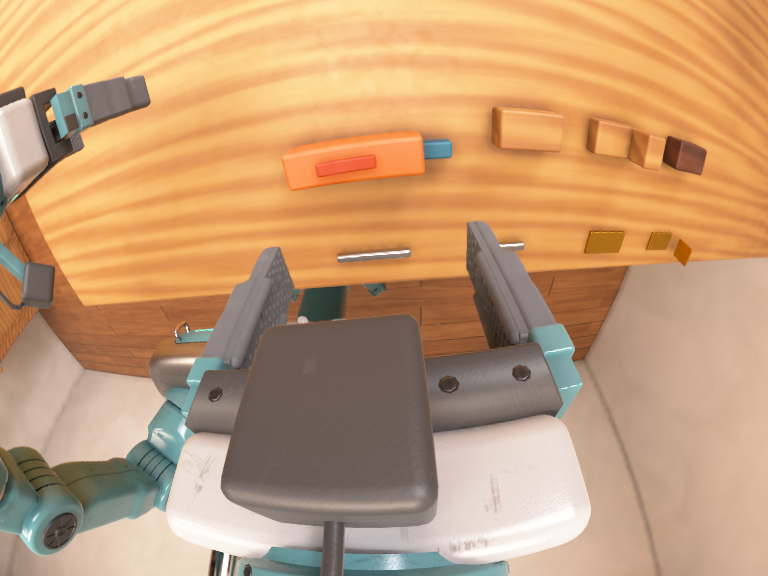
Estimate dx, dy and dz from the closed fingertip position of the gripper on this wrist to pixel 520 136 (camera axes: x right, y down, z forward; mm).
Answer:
(181, -179, 183)

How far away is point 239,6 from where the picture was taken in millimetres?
251

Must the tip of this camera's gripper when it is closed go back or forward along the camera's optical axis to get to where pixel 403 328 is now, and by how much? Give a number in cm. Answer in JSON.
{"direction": "back", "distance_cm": 10.4}

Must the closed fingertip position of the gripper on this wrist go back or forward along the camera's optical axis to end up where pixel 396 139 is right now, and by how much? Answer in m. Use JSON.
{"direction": "forward", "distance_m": 0.187}

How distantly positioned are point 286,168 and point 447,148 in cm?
21.0

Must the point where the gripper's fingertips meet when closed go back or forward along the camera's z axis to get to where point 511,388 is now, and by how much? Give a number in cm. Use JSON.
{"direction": "back", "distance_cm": 9.4}

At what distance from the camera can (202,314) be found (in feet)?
5.502

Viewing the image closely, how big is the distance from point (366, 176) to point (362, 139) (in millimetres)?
49

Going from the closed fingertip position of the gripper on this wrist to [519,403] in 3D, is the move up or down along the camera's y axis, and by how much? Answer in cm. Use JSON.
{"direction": "down", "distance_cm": 4.2}

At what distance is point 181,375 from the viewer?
0.445m

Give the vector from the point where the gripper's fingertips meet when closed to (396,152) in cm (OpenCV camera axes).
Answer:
(2.0, -14.9, 19.5)

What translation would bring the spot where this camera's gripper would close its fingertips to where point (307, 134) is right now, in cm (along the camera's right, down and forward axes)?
(-10.0, -19.4, 22.1)

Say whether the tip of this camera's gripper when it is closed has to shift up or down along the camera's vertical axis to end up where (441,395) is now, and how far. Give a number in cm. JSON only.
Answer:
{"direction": "down", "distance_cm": 4.1}

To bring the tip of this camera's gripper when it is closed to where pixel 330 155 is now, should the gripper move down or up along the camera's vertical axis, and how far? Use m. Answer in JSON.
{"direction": "up", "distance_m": 0.147}

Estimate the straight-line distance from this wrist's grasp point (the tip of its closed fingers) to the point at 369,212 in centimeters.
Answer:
31.6

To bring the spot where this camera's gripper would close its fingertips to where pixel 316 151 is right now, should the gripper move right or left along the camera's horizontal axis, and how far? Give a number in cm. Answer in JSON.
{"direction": "left", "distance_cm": 7.8}

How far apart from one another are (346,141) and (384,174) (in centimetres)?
6.6

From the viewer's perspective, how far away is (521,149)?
13.86 inches

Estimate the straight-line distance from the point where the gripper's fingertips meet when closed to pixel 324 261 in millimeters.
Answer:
369

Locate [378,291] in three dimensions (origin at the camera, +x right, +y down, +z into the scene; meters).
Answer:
(-0.022, 0.014, 1.262)
